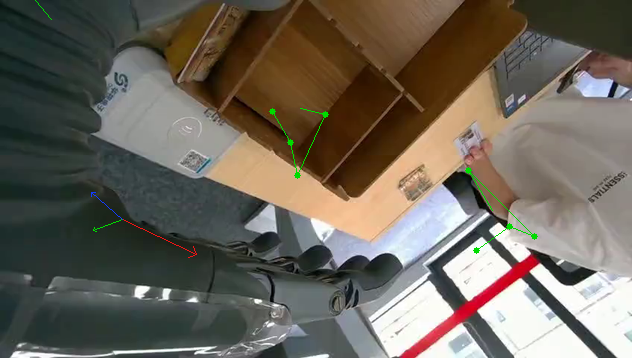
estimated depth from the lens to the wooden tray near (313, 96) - 11 inches
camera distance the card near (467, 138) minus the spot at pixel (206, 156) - 10 inches
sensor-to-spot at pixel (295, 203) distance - 19 inches
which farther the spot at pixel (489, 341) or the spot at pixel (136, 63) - the spot at pixel (489, 341)
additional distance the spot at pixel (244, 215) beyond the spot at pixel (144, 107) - 55 inches
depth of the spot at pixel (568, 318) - 108 inches
